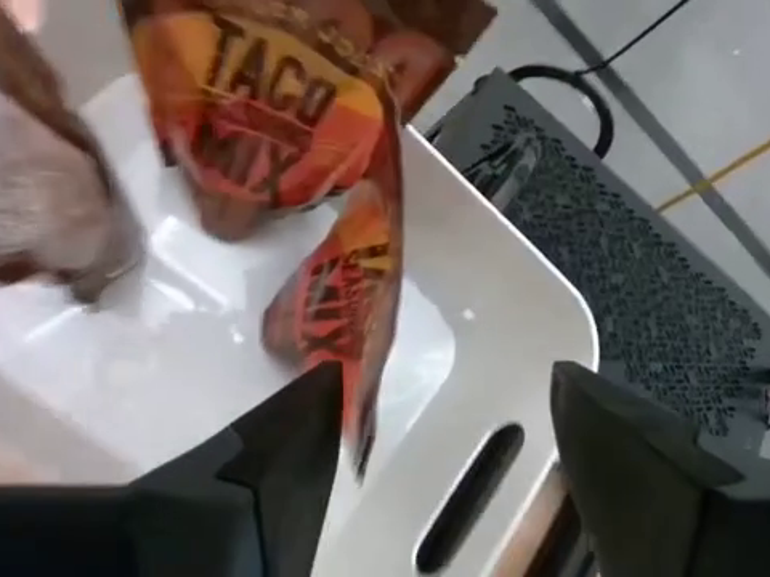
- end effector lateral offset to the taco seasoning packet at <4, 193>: 0.084 metres to the left
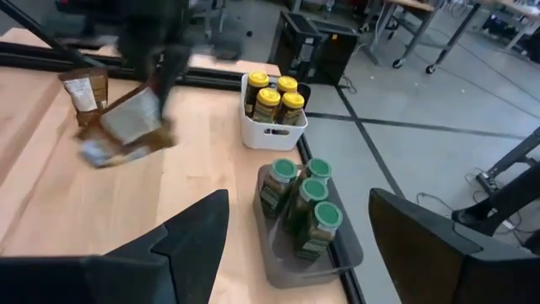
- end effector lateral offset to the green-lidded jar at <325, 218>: 0.068 metres to the right
